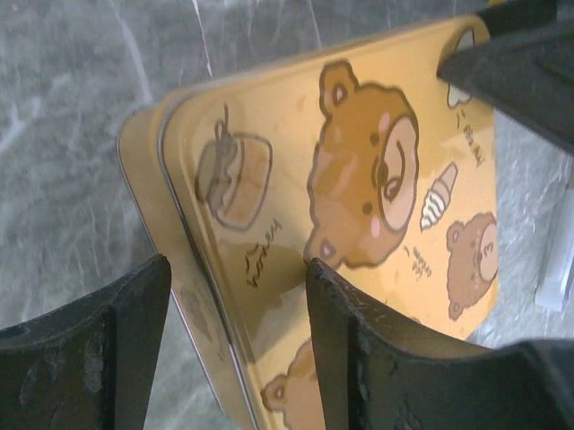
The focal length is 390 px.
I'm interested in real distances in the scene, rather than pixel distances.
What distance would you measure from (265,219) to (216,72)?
95 millimetres

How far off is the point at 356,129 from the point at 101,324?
115 millimetres

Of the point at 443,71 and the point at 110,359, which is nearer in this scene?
the point at 110,359

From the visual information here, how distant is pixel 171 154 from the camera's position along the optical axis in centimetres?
11.3

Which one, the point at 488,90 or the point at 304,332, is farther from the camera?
the point at 488,90

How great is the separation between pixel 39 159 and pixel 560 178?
502mm

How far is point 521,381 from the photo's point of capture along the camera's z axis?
0.122ft

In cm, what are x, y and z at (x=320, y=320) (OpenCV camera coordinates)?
(1.0, 3.2, 11.7)

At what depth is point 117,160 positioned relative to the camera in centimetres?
16.3

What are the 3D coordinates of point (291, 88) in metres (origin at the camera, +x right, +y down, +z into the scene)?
(0.001, -0.043, 0.131)

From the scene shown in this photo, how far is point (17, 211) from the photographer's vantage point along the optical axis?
14.2cm

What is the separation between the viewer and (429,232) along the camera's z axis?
0.198 m

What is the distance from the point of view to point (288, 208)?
5.43 inches

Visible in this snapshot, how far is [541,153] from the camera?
41.6cm

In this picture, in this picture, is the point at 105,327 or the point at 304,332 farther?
the point at 304,332

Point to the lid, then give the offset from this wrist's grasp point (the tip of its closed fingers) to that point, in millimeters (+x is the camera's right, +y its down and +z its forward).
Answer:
(340,180), offset (40, -32, 6)

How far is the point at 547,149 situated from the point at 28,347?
0.487 m

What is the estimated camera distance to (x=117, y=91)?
161 mm
